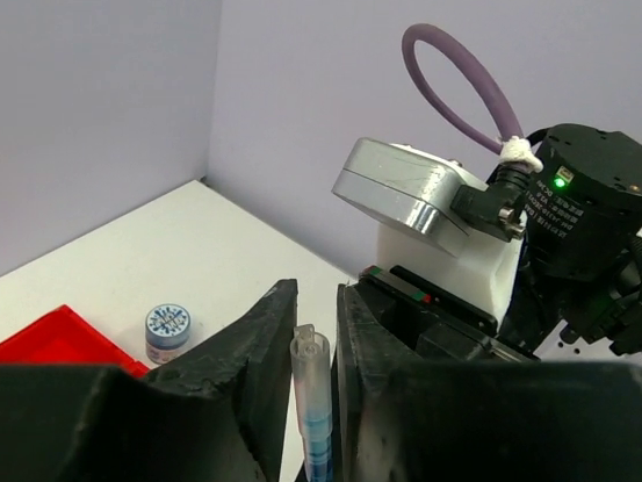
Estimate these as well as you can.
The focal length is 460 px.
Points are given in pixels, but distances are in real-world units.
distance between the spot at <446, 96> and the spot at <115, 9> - 518 mm.
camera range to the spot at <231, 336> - 97 mm.
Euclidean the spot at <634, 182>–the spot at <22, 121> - 735 mm.
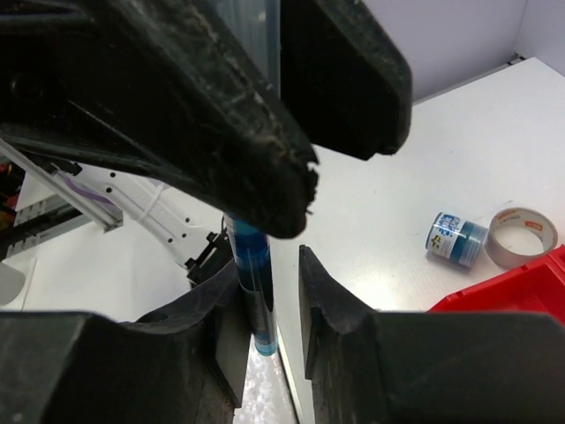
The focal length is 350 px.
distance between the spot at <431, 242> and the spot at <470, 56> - 502 mm.
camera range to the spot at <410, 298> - 532 mm.
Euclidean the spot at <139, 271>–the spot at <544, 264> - 683 mm.
